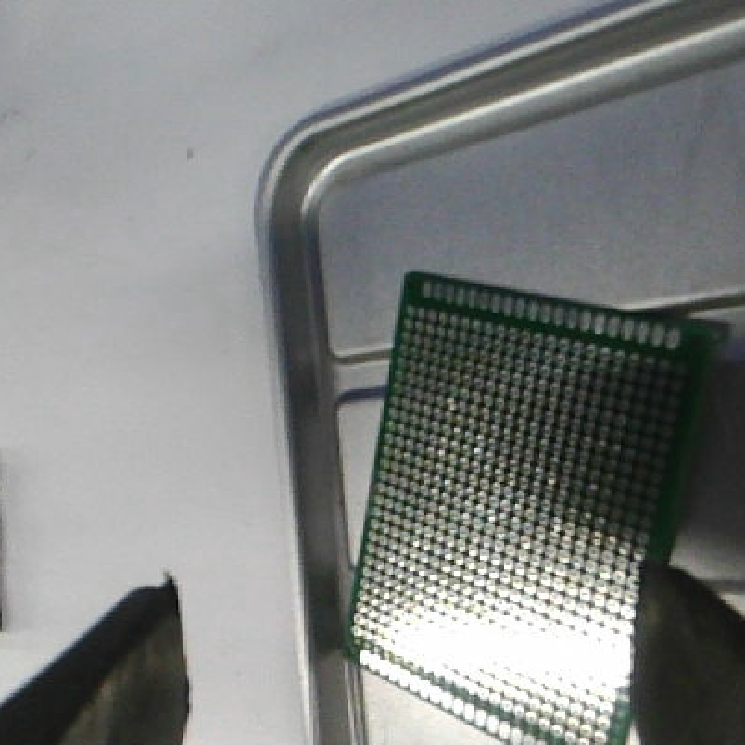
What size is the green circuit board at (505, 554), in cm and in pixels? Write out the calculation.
Physical span ≈ 7.9 cm
Edges: (466, 722), (565, 301)
Apparent span = √((565 - 466)² + (722 - 301)²) = 432 px
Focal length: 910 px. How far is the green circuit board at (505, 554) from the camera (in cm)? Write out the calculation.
Depth = focal length × physical span / apparent span = 910 × 7.9 / 432 = 16.6 cm
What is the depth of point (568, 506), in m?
0.156
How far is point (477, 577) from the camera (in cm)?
16.7
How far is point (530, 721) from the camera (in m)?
0.162
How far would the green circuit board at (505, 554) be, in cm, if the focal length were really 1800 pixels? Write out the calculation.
Depth = focal length × physical span / apparent span = 1800 × 7.9 / 432 = 32.9 cm
